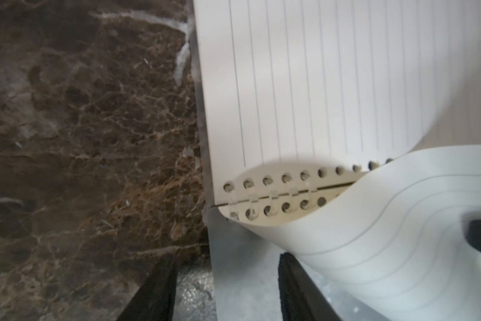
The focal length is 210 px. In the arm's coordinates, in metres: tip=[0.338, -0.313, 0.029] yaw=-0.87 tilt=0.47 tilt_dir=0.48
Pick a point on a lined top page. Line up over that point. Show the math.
Lined top page: at (362, 59)
Where the gripper would land: (223, 249)
Offset right in the image ~ 0.073 m
Offset up in the image ~ 0.091 m
Image right, in the arm's axes = (cos(yaw), sin(yaw)) = (cos(-0.87), sin(-0.87)) = (0.645, -0.764)
Image up, in the arm's axes = (-sin(yaw), cos(yaw)) = (0.764, 0.645)
Move = offset right * image right + offset up * image up = 0.073 * (0.645, -0.764) + 0.091 * (0.764, 0.645) = (0.117, 0.003) m
Goal = tip + move = (0.338, -0.313) + (0.117, 0.003) = (0.455, -0.310) m
Length of the move = sqrt(0.117**2 + 0.003**2) = 0.117 m
Lined up already (within 0.02 m)? 0.117 >= 0.02, so no
